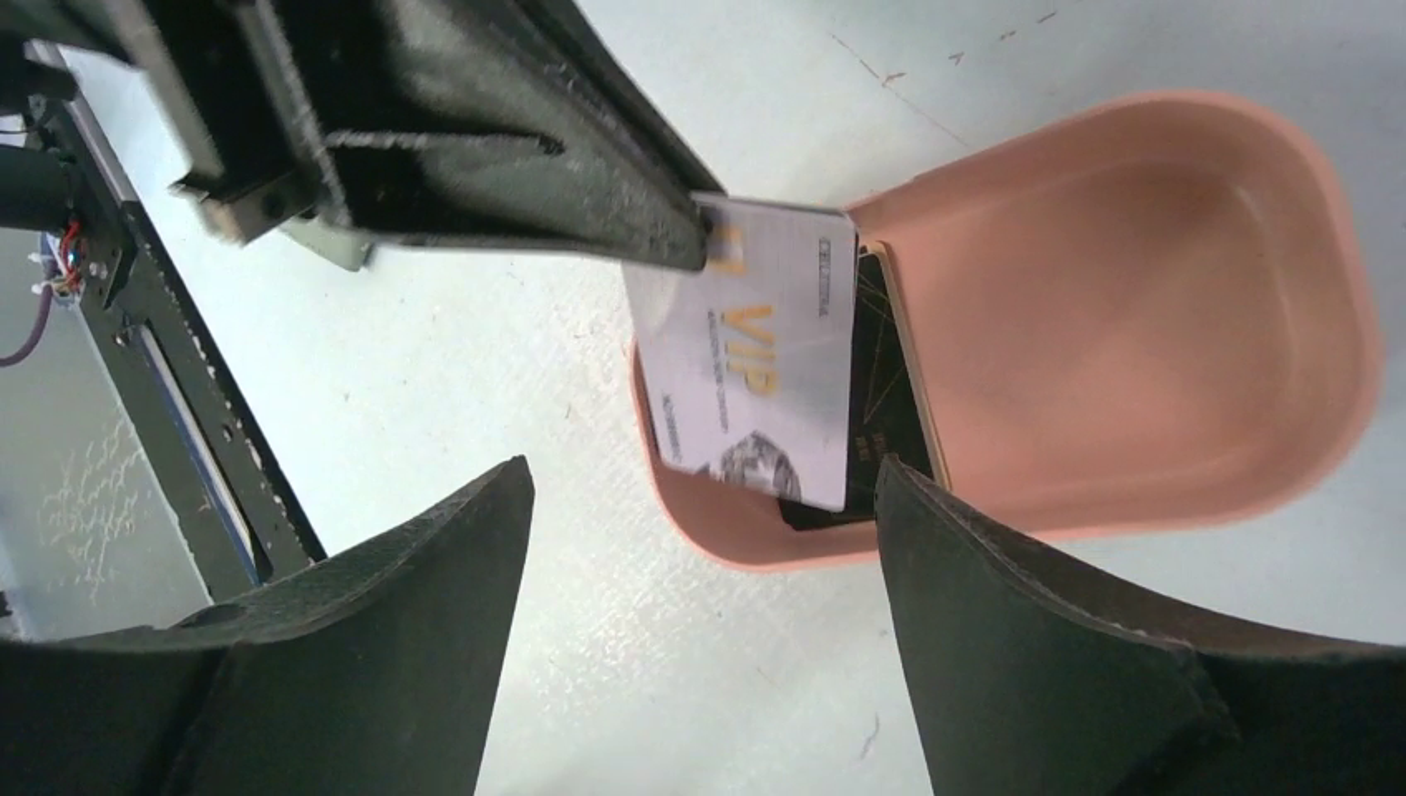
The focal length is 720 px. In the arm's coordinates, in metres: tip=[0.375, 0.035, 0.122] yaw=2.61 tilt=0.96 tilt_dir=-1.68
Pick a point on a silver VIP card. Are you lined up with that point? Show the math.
Silver VIP card: at (755, 373)
Going straight down, the gripper lands at: (771, 460)
Error right in the picture ≈ 0.002 m
Error up in the picture ≈ 0.022 m
Picture right, in the arm's axes = (cos(yaw), sin(yaw)) = (cos(2.61), sin(2.61)) = (-0.862, 0.507)
Picture up, in the arm's axes = (-sin(yaw), cos(yaw)) = (-0.507, -0.862)
Move = error right × picture right + error up × picture up = 0.002 × (-0.862, 0.507) + 0.022 × (-0.507, -0.862) = (-0.013, -0.018) m
New position = tip + move = (0.375, 0.035) + (-0.013, -0.018) = (0.362, 0.017) m
Length of the move = √((-0.013)² + (-0.018)²) = 0.022 m
Lined up (within 0.02 m)? 0.022 ≥ 0.02, so no
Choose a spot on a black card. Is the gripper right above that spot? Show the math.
Black card: at (887, 398)
Going straight down, the gripper lands at: (771, 460)
Error right in the picture ≈ 0.009 m
Error up in the picture ≈ 0.012 m
Picture right, in the arm's axes = (cos(yaw), sin(yaw)) = (cos(2.61), sin(2.61)) = (-0.862, 0.507)
Picture up, in the arm's axes = (-sin(yaw), cos(yaw)) = (-0.507, -0.862)
Move = error right × picture right + error up × picture up = 0.009 × (-0.862, 0.507) + 0.012 × (-0.507, -0.862) = (-0.014, -0.006) m
New position = tip + move = (0.375, 0.035) + (-0.014, -0.006) = (0.361, 0.029) m
Length of the move = √((-0.014)² + (-0.006)²) = 0.015 m
Lined up (within 0.02 m)? 0.015 < 0.02, so yes
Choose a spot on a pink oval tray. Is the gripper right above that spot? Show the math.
Pink oval tray: at (1343, 249)
Going straight down, the gripper lands at: (771, 460)
Error right in the picture ≈ 0.115 m
Error up in the picture ≈ 0.048 m
Picture right, in the arm's axes = (cos(yaw), sin(yaw)) = (cos(2.61), sin(2.61)) = (-0.862, 0.507)
Picture up, in the arm's axes = (-sin(yaw), cos(yaw)) = (-0.507, -0.862)
Move = error right × picture right + error up × picture up = 0.115 × (-0.862, 0.507) + 0.048 × (-0.507, -0.862) = (-0.123, 0.017) m
New position = tip + move = (0.375, 0.035) + (-0.123, 0.017) = (0.252, 0.052) m
Length of the move = √((-0.123)² + 0.017²) = 0.124 m
Lined up (within 0.02 m)? 0.124 ≥ 0.02, so no
